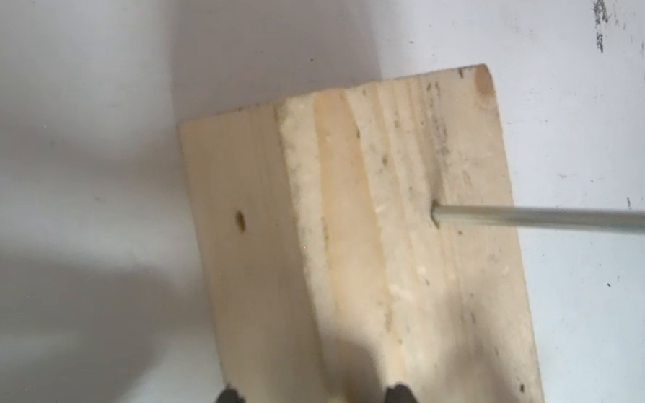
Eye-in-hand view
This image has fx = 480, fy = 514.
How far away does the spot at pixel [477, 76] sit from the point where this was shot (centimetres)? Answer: 13.1
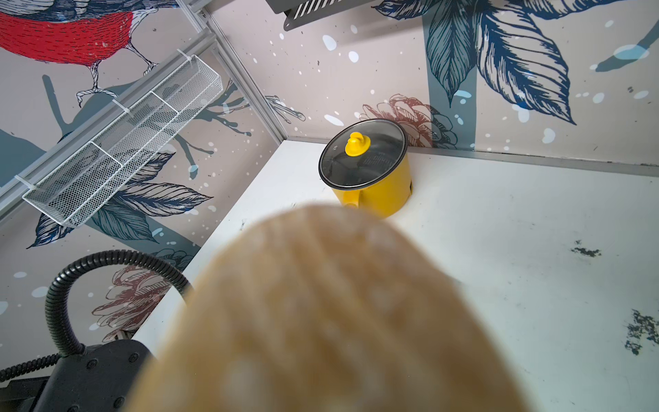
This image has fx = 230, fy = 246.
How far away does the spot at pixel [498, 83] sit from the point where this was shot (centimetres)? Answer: 39.6
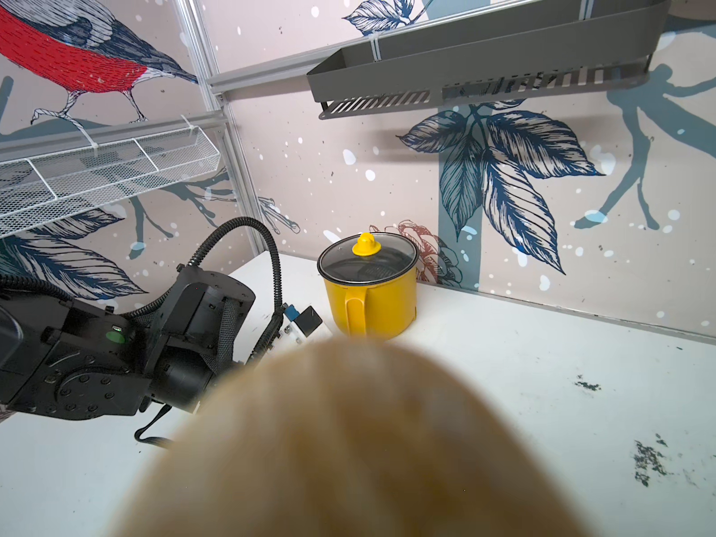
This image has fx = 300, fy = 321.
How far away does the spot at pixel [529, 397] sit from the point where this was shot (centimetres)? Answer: 40.0
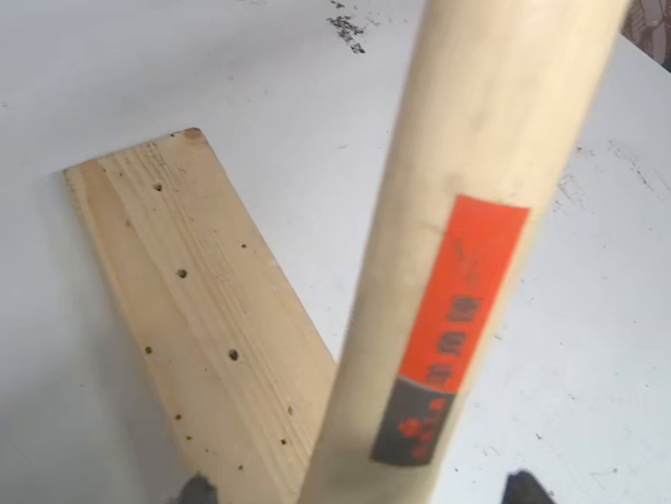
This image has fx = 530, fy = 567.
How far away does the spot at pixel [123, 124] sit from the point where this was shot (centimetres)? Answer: 36.3
